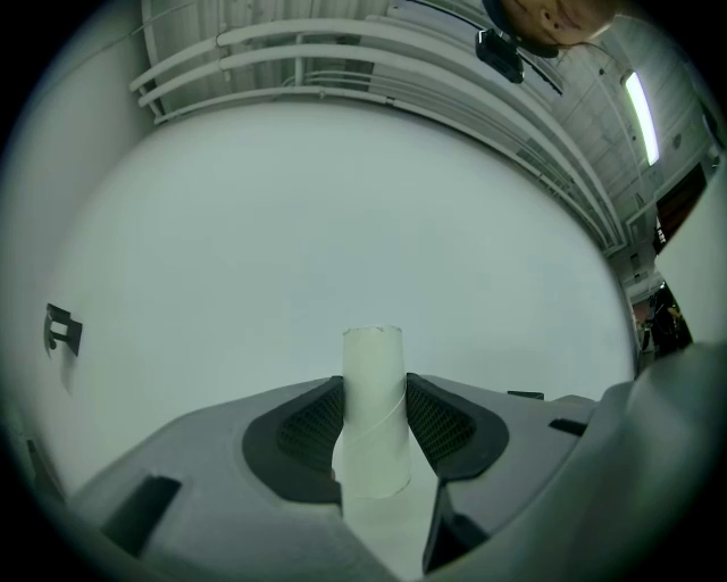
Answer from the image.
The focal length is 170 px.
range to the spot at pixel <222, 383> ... 23 cm.
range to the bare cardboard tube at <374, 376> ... 10 cm.
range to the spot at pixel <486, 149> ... 95 cm.
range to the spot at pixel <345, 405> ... 10 cm.
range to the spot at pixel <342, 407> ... 10 cm.
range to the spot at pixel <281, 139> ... 51 cm.
